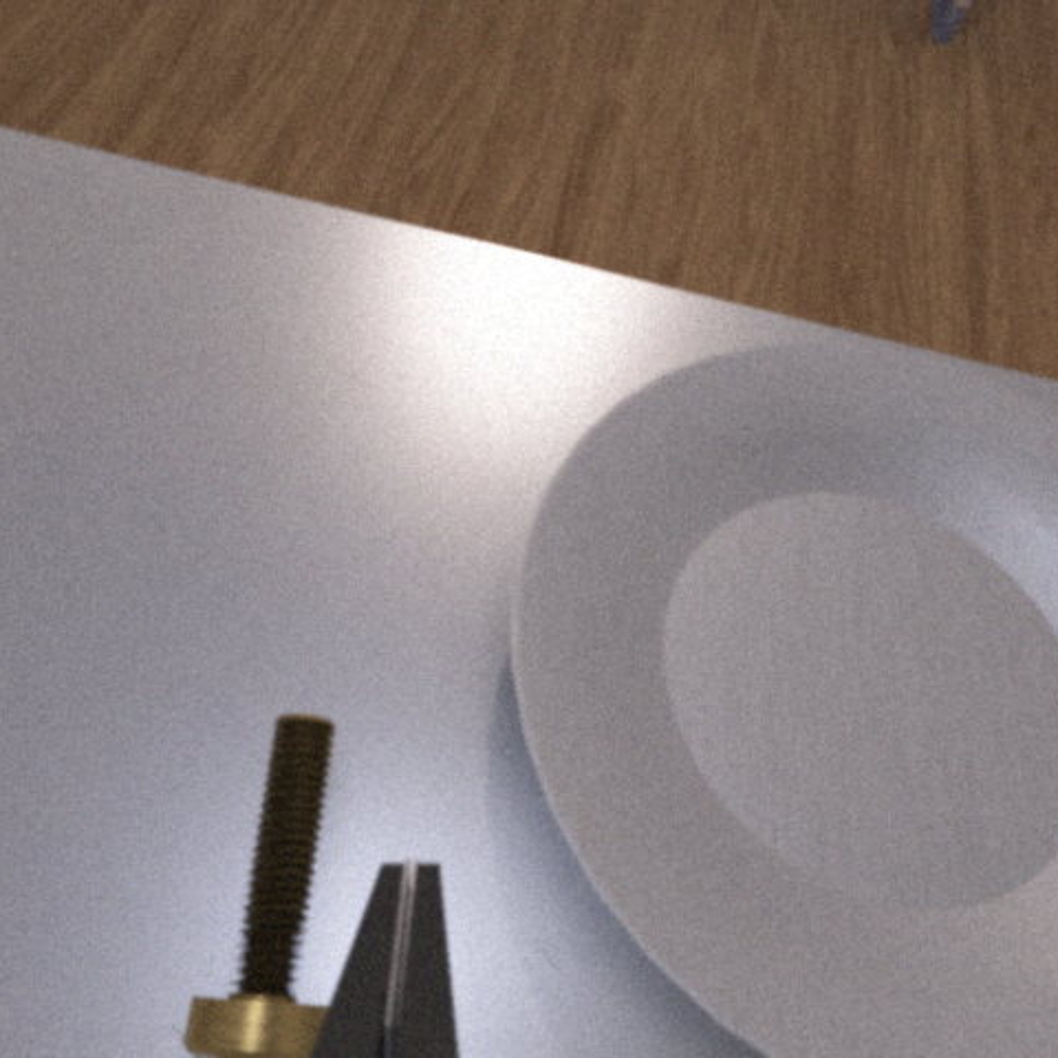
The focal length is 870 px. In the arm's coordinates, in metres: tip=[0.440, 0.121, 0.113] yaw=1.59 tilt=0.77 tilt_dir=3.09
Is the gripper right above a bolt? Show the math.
Bolt: at (274, 909)
Spot straight below the gripper: (407, 936)
Gap right in the picture ≈ -0.031 m
Gap up in the picture ≈ 0.004 m
Picture right, in the arm's axes = (cos(yaw), sin(yaw)) = (cos(1.59), sin(1.59)) = (-0.019, 1.000)
Picture up, in the arm's axes = (-sin(yaw), cos(yaw)) = (-1.000, -0.019)
Move = gap right * picture right + gap up * picture up = -0.031 * (-0.019, 1.000) + 0.004 * (-1.000, -0.019) = (-0.003, -0.031) m
Target = tip + move = (0.440, 0.121) + (-0.003, -0.031) = (0.437, 0.090) m
Distance to move = sqrt((-0.003)^2 + (-0.031)^2) = 0.031 m
Lined up (within 0.02 m)? 0.031 >= 0.02, so no
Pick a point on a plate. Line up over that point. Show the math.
Plate: at (915, 719)
Spot straight below the gripper: (407, 936)
Gap right in the picture ≈ 0.142 m
Gap up in the picture ≈ 0.058 m
Picture right, in the arm's axes = (cos(yaw), sin(yaw)) = (cos(1.59), sin(1.59)) = (-0.019, 1.000)
Picture up, in the arm's axes = (-sin(yaw), cos(yaw)) = (-1.000, -0.019)
Move = gap right * picture right + gap up * picture up = 0.142 * (-0.019, 1.000) + 0.058 * (-1.000, -0.019) = (-0.061, 0.141) m
Target = tip + move = (0.440, 0.121) + (-0.061, 0.141) = (0.379, 0.262) m
Distance to move = sqrt((-0.061)^2 + 0.141^2) = 0.154 m
Lined up before the move (within 0.02 m)? 0.154 >= 0.02, so no
